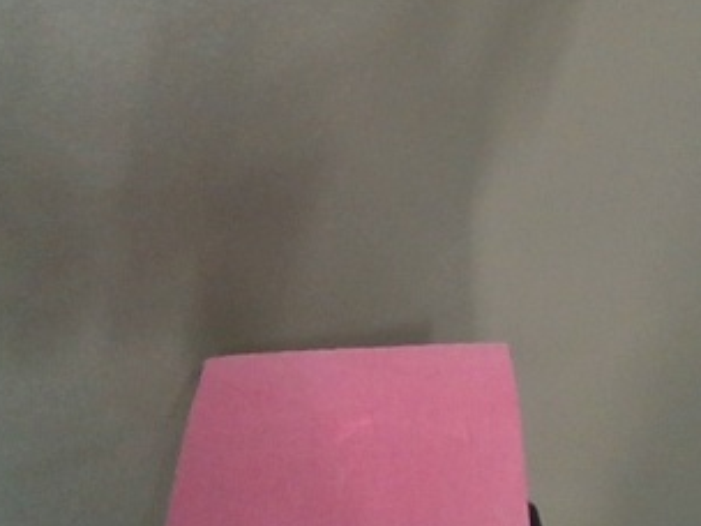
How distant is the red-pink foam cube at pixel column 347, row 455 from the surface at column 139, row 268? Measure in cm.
About 6.1 centimeters, straight-line.

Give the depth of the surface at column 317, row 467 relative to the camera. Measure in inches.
I'd estimate 5.7 inches.

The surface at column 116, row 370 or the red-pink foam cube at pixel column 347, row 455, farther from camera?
The farther one is the surface at column 116, row 370.

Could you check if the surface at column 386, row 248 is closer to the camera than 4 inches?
No

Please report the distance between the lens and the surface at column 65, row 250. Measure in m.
The surface at column 65, row 250 sits about 0.171 meters away.

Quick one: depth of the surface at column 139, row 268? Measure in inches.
Looks like 7.1 inches.

